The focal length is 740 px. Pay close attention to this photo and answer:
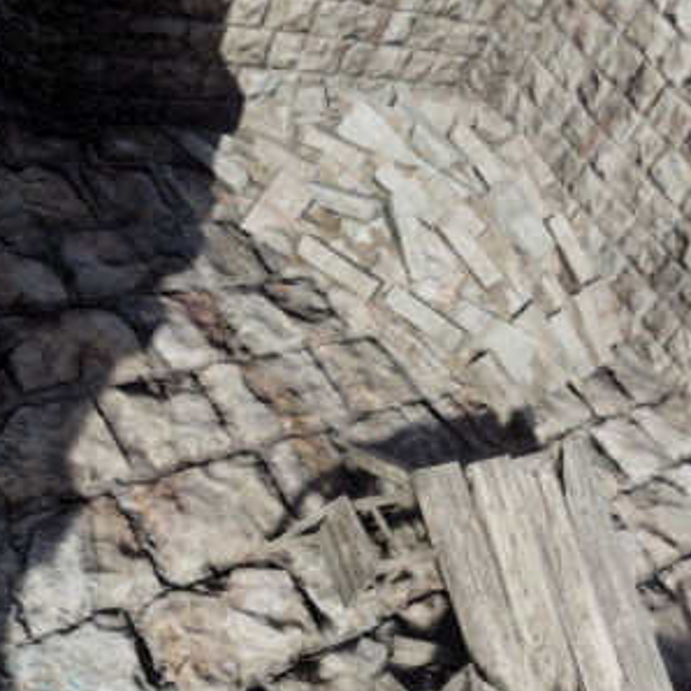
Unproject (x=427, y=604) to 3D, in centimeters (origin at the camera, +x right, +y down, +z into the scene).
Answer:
(63, 198, 540)

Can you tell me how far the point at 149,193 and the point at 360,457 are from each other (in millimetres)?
3407

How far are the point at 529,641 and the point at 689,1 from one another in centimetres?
711

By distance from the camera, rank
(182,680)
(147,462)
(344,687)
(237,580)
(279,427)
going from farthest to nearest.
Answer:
(279,427) → (147,462) → (237,580) → (344,687) → (182,680)

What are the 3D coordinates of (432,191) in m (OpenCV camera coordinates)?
(0.95, -1.59, 8.18)

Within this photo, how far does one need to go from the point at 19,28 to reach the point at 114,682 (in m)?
5.70

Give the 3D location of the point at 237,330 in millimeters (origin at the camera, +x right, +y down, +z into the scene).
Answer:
(-939, -91, 6679)

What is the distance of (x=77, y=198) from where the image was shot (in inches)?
276

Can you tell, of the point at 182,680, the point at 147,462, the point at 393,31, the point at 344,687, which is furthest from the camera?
the point at 393,31

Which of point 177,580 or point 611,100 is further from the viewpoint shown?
point 611,100

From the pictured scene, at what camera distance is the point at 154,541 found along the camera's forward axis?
4.96 m

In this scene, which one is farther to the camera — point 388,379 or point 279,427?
point 388,379

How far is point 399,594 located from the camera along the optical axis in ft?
17.6

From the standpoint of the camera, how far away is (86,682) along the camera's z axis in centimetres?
415

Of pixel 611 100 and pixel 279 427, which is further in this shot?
pixel 611 100

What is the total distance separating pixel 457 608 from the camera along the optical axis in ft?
16.0

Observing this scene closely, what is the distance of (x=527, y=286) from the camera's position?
8.33 metres

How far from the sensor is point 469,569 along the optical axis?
499 centimetres

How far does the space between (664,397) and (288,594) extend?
5.81 metres

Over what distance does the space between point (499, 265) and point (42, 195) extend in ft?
14.9

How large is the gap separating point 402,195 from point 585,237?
10.5ft

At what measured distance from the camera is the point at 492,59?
10.0 meters

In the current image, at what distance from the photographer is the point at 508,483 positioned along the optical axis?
5290 mm
